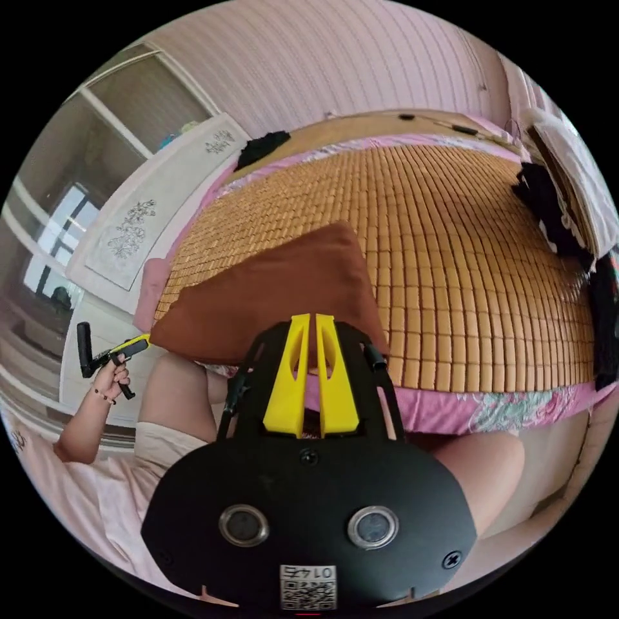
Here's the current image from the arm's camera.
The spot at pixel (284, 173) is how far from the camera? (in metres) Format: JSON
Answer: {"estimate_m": 0.677}
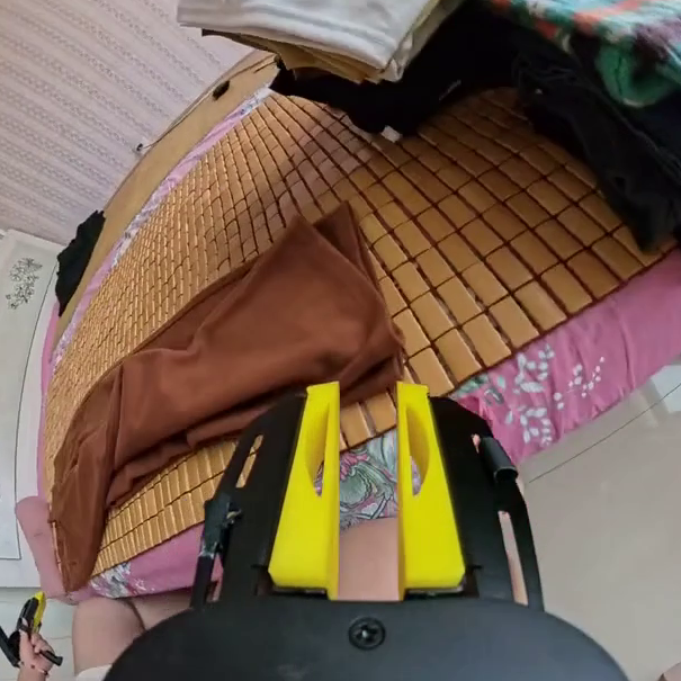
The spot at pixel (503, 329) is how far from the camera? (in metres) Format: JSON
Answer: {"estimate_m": 0.208}
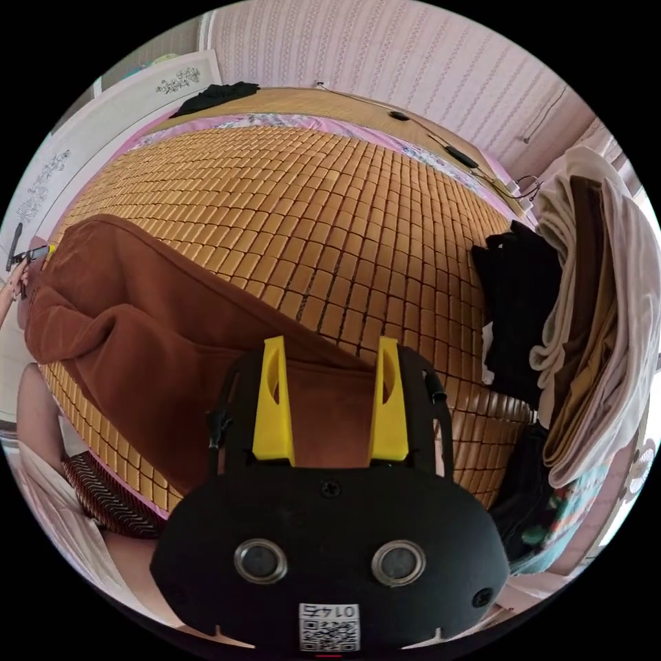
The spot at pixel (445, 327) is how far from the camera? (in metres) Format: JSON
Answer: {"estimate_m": 0.236}
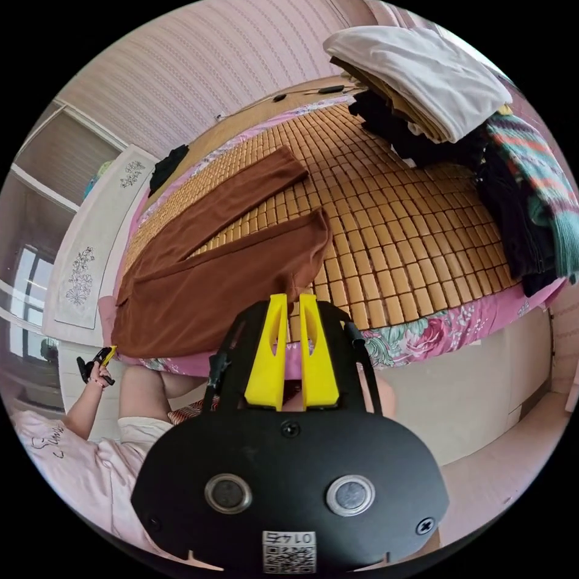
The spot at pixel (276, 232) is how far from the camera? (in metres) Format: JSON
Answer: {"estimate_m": 0.324}
